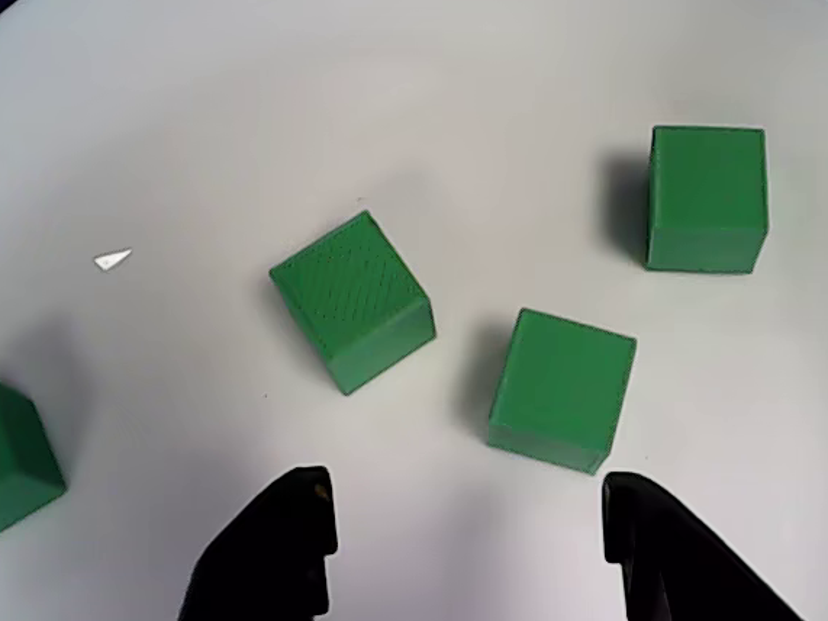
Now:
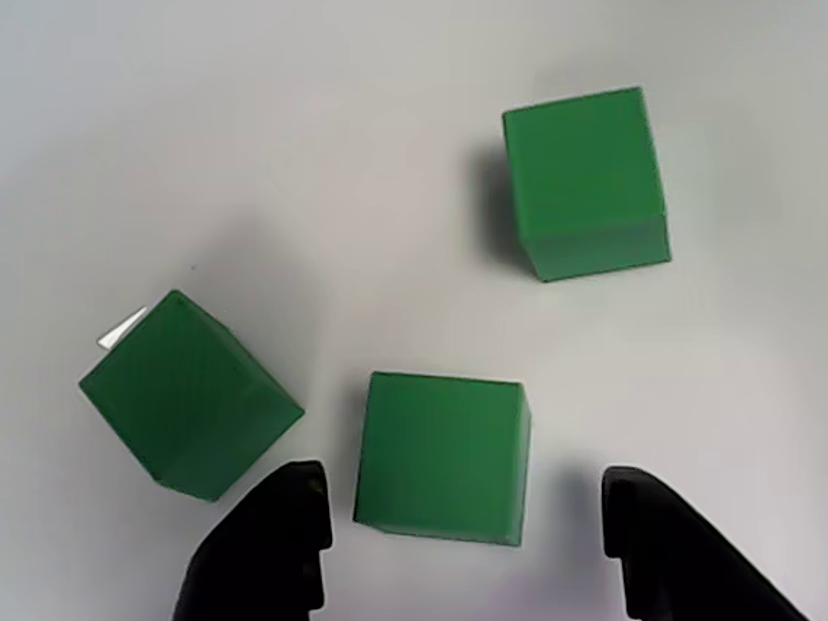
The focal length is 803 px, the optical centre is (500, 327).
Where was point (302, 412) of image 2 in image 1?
[434, 336]
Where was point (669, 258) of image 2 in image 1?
[750, 272]
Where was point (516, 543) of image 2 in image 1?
[605, 468]
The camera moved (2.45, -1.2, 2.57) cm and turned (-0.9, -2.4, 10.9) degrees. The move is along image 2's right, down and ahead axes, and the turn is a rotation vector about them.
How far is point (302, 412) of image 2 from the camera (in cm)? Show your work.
Match in image 1: (434, 336)
Lens distortion: small
Corrected for the turn = (434, 336) rotated by (0.9, 2.4, -10.9) degrees = (469, 333)
Shift in x = 469 - 302 = 167 px
Pixels from centre = 469 - 500 = -31 px
Depth = (focal length × move right - pixels from centre × move ahead) / shift = (803 × 2.45 - (-31) × 2.57) / 167 = (1967.35 - (-79.67)) / 167 = 2047.02 / 167 = 12.3 cm
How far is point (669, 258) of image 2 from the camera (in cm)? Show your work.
Match in image 1: (750, 272)
Lens distortion: too large to triangulate
Depth ≈ 11.8 cm
